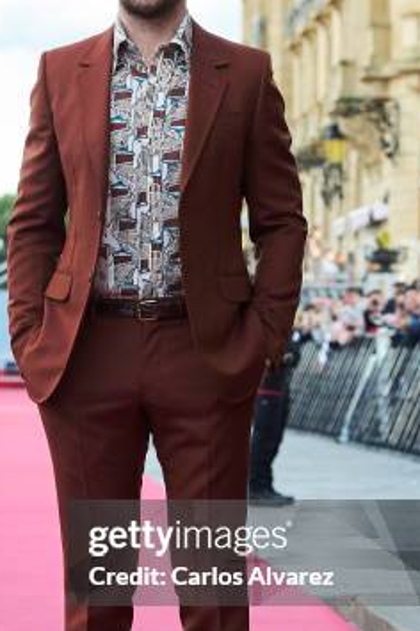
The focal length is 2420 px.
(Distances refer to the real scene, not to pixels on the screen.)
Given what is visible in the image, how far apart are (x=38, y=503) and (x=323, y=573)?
308 inches

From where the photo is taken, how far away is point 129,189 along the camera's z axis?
18.0ft

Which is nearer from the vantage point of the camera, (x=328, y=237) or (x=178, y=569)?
(x=178, y=569)

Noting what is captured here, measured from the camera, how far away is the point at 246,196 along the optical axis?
563cm

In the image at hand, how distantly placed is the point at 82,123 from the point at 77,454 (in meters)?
0.75

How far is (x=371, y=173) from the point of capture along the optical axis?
5758 centimetres

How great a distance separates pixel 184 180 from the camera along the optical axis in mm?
5407

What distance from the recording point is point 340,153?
5525 centimetres

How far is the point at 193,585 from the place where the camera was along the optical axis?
5472 millimetres

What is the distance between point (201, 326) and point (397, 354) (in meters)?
21.4

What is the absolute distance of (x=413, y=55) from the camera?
162ft

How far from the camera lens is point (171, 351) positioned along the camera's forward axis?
17.7 feet

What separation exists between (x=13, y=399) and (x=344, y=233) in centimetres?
949

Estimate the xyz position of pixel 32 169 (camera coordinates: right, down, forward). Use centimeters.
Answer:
(-41, -34, 561)

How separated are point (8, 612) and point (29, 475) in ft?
39.4

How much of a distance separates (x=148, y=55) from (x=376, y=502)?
1132 centimetres

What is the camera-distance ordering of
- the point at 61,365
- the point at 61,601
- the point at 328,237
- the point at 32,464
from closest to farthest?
the point at 61,365, the point at 61,601, the point at 32,464, the point at 328,237

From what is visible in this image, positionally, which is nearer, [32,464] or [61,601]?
[61,601]

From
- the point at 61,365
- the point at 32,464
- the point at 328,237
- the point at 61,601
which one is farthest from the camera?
the point at 328,237

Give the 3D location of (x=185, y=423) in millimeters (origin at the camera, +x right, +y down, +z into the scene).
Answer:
(-54, 244, 5430)

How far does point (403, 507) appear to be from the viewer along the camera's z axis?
16.5 m

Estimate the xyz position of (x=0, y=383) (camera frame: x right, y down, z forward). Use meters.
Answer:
(-6.84, 2.21, 79.02)
